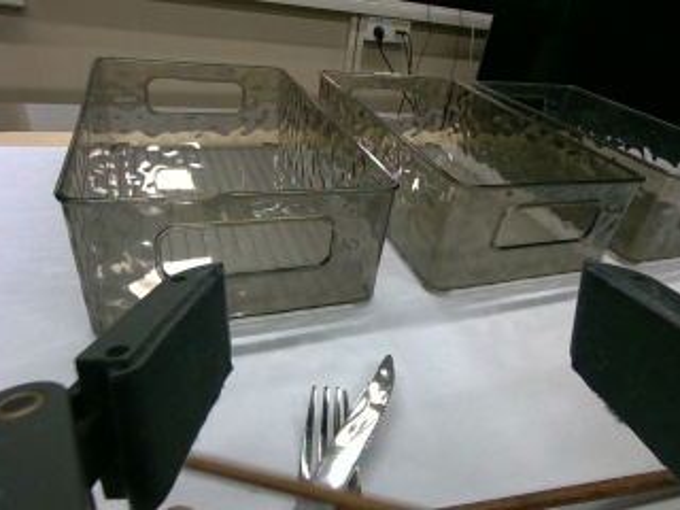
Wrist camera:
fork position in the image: (324, 423)
